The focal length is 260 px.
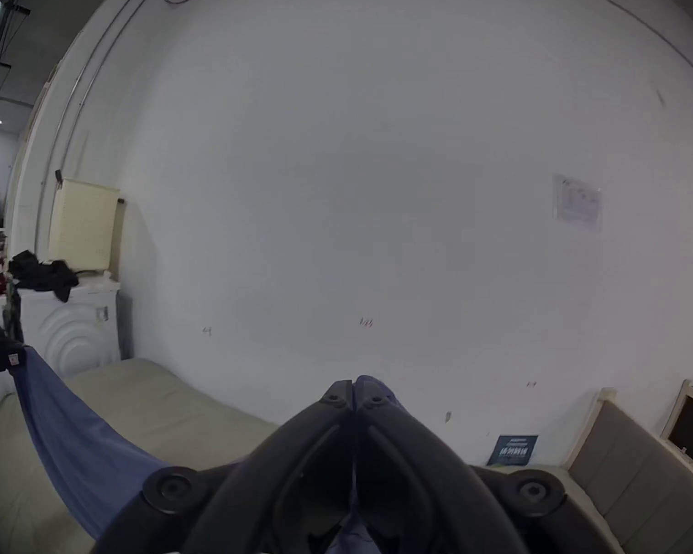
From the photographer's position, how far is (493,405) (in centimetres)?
72.4

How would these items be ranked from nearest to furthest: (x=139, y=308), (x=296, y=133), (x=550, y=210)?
(x=550, y=210)
(x=296, y=133)
(x=139, y=308)

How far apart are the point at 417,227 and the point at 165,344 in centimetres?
123.6

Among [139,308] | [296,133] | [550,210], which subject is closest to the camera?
[550,210]

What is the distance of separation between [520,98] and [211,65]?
1464mm

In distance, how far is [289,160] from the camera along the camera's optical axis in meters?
0.855

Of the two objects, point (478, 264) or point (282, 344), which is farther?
point (282, 344)

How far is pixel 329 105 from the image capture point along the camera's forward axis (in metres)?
0.810

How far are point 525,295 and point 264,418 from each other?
41.76 inches

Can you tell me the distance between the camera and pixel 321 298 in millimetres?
845

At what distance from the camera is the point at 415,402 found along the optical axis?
78.6cm

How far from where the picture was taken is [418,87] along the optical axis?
0.730m

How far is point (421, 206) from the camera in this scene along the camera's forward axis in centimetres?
75.8

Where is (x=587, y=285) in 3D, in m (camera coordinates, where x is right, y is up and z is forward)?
(0.820, -0.034, 0.628)

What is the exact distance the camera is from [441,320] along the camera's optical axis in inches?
29.89

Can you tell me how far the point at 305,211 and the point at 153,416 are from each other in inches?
36.31

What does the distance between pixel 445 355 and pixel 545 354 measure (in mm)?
364

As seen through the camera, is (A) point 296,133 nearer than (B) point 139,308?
Yes

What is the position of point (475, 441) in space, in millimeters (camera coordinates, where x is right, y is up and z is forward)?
(457, -597, 738)

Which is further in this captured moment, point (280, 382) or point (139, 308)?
point (139, 308)

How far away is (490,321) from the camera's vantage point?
0.723 m

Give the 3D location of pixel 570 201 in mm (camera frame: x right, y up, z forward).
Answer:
(752, 251, 630)

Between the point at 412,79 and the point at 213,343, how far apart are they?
50.38 inches
